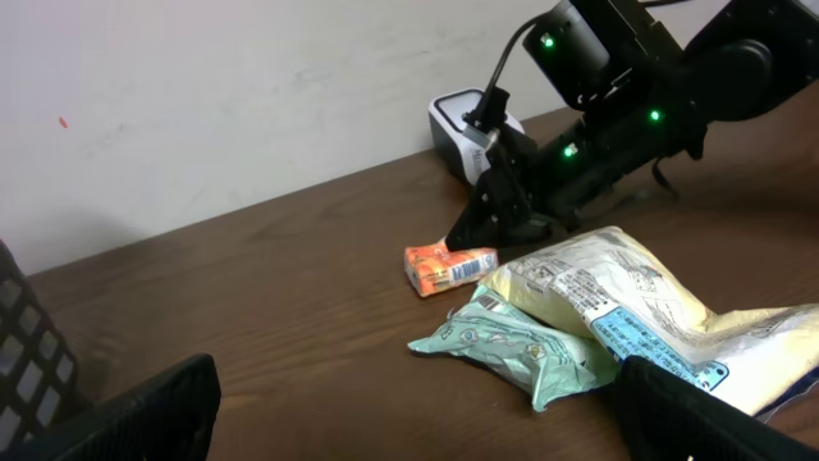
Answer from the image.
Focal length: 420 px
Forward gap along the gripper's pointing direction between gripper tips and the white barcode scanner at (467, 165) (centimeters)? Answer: ~39.6 centimeters
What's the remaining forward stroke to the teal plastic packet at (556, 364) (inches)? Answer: ~4.5 inches
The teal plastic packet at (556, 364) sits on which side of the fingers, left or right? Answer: Right
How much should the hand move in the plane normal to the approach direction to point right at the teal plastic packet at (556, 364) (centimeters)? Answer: 8.5 centimeters right and 10.5 centimeters down
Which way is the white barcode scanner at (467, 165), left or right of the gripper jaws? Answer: Right
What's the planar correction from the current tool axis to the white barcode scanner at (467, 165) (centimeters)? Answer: 6.4 centimeters right and 7.2 centimeters down
